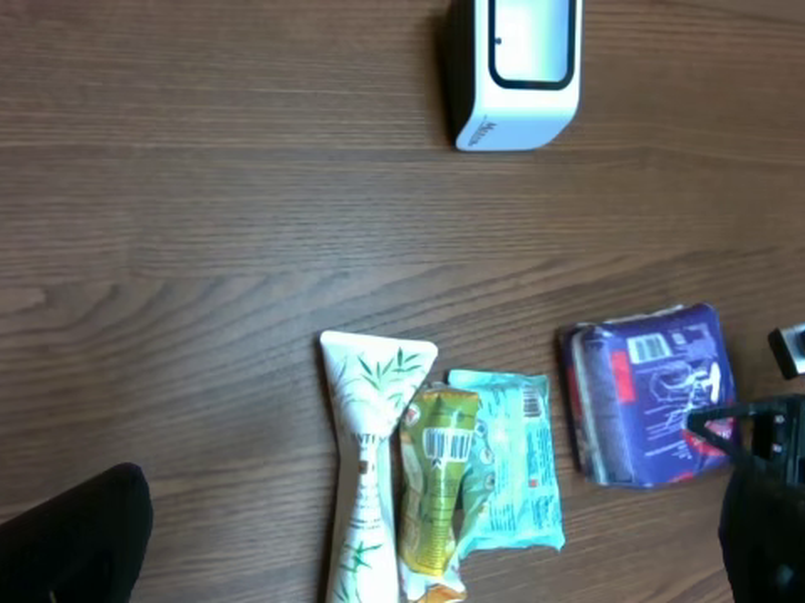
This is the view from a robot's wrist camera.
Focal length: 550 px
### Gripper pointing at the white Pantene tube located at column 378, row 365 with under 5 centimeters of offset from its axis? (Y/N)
N.

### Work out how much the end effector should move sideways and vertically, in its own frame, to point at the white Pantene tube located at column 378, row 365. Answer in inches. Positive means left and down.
1.3, 5.0

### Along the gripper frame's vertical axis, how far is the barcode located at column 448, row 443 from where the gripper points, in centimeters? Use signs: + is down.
15.8

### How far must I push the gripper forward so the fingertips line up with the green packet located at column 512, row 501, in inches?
8.0

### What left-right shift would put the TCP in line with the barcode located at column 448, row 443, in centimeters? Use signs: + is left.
-1.4

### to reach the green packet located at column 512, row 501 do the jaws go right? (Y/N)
Y.

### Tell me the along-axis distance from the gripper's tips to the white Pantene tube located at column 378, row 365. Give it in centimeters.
23.9

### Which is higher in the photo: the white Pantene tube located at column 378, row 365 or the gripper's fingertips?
The white Pantene tube located at column 378, row 365.

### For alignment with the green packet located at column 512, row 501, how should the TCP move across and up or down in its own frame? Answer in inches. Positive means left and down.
-2.3, 8.4

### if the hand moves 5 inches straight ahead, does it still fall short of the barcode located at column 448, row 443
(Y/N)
Y.

